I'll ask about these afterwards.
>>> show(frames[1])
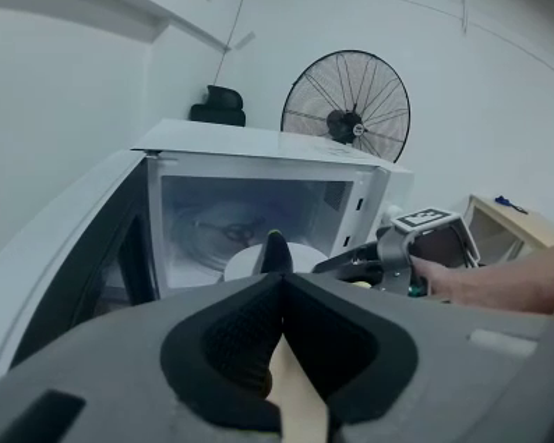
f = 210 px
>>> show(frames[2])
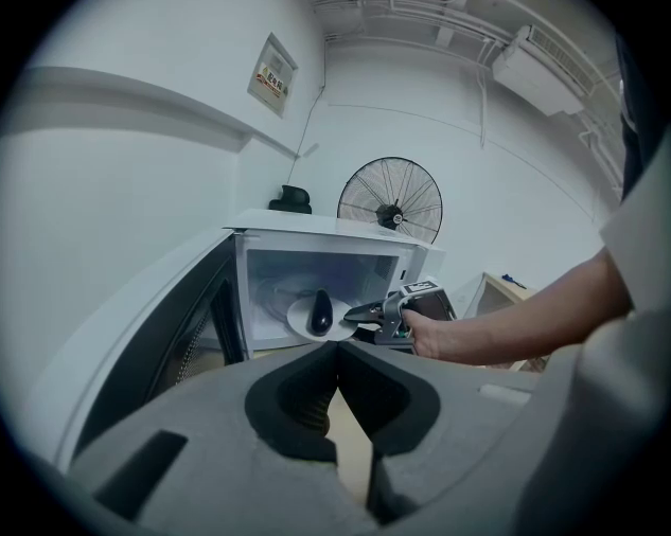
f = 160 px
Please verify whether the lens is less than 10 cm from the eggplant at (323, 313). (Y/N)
N.
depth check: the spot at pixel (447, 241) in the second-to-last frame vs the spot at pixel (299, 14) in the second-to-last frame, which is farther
The spot at pixel (299, 14) in the second-to-last frame.
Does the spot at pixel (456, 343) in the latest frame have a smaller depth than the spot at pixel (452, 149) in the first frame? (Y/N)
Y.
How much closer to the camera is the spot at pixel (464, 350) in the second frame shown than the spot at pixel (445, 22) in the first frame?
74.4 cm.
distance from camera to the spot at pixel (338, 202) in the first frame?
36.9 cm.
